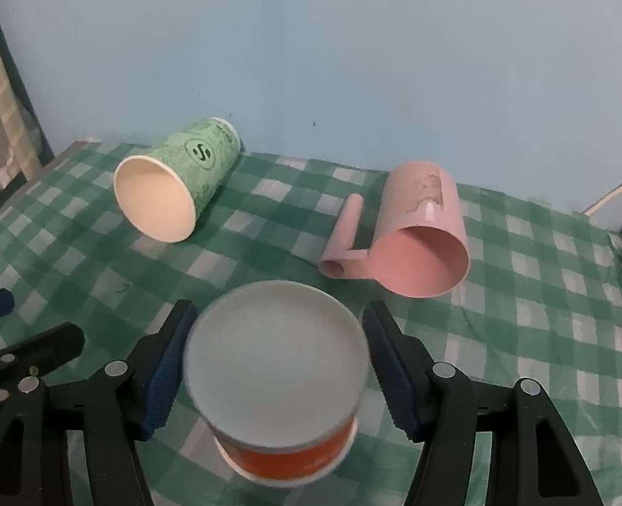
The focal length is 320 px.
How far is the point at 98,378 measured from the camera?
6.6 cm

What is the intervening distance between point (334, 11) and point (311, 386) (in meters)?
0.298

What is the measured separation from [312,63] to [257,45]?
0.198 ft

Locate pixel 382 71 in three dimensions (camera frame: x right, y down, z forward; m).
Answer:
(0.073, -0.173, 0.268)

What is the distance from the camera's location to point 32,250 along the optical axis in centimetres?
24.4

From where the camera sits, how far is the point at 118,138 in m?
0.398

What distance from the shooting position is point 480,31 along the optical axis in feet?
0.687

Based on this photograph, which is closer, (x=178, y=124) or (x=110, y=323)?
(x=110, y=323)

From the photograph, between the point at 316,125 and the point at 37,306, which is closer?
the point at 37,306

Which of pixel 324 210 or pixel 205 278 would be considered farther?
pixel 324 210

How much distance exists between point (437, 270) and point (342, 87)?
19.8 centimetres

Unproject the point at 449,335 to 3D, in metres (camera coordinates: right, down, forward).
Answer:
(0.104, 0.062, 0.215)

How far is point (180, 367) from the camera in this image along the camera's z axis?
0.302 ft

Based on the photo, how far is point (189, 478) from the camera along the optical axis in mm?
142

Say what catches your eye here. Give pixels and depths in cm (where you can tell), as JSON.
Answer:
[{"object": "green paper cup", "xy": [175, 186]}, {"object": "green checked tablecloth", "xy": [525, 305], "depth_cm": 23.1}, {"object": "pink mug", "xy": [416, 238], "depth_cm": 25.3}, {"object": "orange paper cup", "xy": [277, 373], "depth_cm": 9.0}]

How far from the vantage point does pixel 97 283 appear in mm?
227

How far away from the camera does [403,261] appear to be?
0.245 metres

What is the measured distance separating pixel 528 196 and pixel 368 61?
0.813ft
